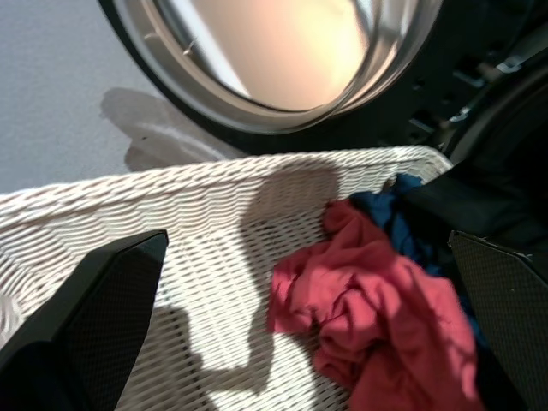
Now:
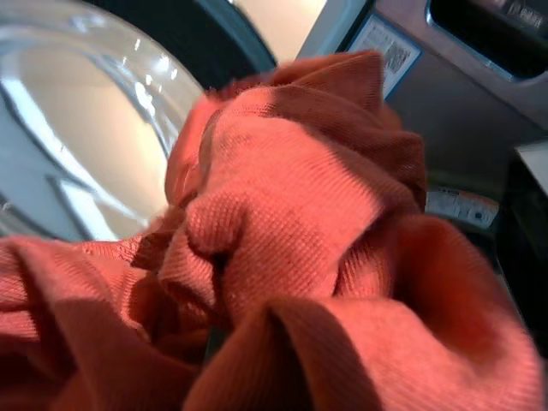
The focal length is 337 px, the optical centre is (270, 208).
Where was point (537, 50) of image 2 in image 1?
out of view
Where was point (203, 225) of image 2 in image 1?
moved
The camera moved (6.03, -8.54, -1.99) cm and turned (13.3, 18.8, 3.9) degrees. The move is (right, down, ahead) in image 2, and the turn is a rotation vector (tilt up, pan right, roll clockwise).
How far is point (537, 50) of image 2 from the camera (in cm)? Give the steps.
In image 1: out of view, so can't triangulate
Estimated depth ≈ 22.7 cm
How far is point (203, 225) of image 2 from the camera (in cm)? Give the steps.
In image 1: it moved, so can't triangulate
Estimated depth ≈ 8.2 cm
